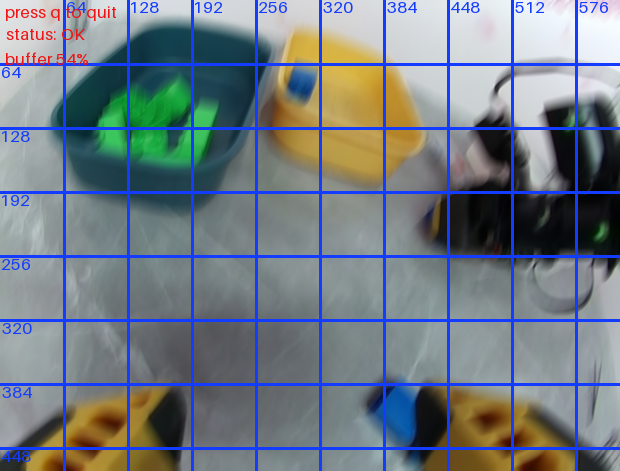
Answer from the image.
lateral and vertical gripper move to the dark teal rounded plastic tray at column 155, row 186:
10.1 cm to the left; 2.5 cm up
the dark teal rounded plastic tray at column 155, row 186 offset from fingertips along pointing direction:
14.0 cm
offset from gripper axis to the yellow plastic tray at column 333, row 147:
2.8 cm to the right; 2.8 cm up
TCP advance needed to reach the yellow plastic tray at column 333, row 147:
23.9 cm
